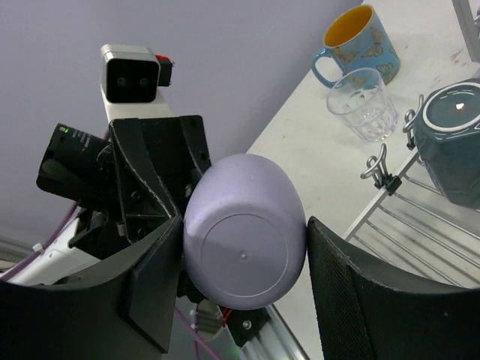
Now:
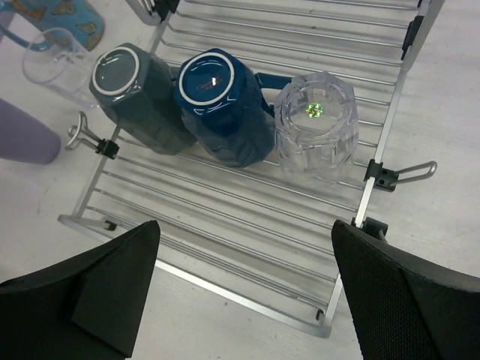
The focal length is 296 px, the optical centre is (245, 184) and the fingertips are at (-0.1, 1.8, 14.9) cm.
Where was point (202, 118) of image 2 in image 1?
out of view
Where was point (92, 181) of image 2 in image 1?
[367, 213]
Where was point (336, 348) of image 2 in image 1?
out of view
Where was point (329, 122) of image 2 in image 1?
out of view
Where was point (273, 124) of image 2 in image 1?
out of view
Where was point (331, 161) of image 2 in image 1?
out of view
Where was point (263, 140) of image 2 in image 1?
out of view
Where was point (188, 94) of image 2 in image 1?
out of view
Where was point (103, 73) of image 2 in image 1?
[437, 107]
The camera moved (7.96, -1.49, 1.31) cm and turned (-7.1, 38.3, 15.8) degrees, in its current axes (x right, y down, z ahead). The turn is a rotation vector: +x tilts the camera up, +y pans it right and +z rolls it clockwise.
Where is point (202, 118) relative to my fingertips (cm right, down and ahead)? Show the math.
Match in image 1: out of view, so can't triangulate
Estimated depth ≈ 23.2 cm
Right of the camera = (x − centre x) × depth ÷ focal length = (202 − 245) × 23.2 ÷ 296 = -3.4 cm
Down from the camera = (y − centre y) × depth ÷ focal length = (118 − 184) × 23.2 ÷ 296 = -5.2 cm
Offset = (right, down, depth) − fingertips = (-3.4, -5.2, 23.2) − (-0.1, 1.8, 14.9) = (-3.3, -7.0, 8.3) cm
If I closed now, would that point be between the fingertips? no
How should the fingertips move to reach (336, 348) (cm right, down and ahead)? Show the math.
Match in image 1: out of view, so can't triangulate
Estimated depth ≈ 30.7 cm
Right of the camera ≈ 9.5 cm
Down from the camera ≈ 17.2 cm
Offset = (right, down, depth) − fingertips = (9.5, 17.2, 30.7) − (-0.1, 1.8, 14.9) = (9.6, 15.4, 15.8) cm
If I closed now, would that point be between the fingertips? no
